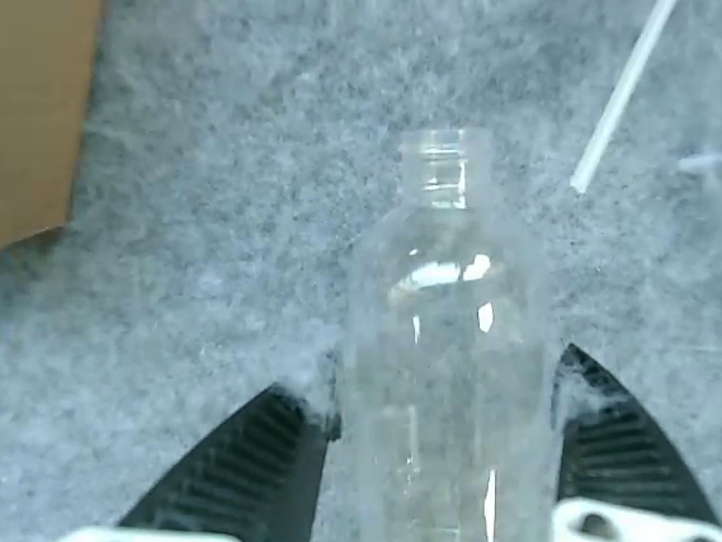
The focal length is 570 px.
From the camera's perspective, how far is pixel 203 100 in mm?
132

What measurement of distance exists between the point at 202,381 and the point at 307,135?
0.070 meters

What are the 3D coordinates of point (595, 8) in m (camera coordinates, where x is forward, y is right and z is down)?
(0.119, 0.049, -0.055)

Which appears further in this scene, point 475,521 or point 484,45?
point 475,521

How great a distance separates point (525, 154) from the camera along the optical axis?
0.129 metres

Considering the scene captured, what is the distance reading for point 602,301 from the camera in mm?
137

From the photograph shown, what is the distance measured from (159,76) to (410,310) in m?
0.078

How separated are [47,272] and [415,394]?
98mm

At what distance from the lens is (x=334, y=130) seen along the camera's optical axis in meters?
0.131

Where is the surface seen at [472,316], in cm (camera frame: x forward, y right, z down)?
(13.6, 2.7, 1.1)

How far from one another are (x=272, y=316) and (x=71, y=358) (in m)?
0.056

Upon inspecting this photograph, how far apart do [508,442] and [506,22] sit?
3.85 inches

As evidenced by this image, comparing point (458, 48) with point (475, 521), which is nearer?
point (458, 48)

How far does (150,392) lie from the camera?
0.506 ft

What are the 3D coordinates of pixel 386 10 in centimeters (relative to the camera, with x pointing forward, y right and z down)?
(12.3, 0.5, -5.5)

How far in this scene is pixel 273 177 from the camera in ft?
0.445

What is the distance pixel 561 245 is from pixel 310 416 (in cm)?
7.0

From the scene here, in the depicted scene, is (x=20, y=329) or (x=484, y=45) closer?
(x=484, y=45)

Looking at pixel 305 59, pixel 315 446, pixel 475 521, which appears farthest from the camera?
pixel 475 521

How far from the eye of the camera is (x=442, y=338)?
138 millimetres

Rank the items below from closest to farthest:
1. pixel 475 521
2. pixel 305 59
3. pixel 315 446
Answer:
1. pixel 315 446
2. pixel 305 59
3. pixel 475 521

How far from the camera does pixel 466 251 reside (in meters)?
0.133

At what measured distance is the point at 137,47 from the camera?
5.13 inches
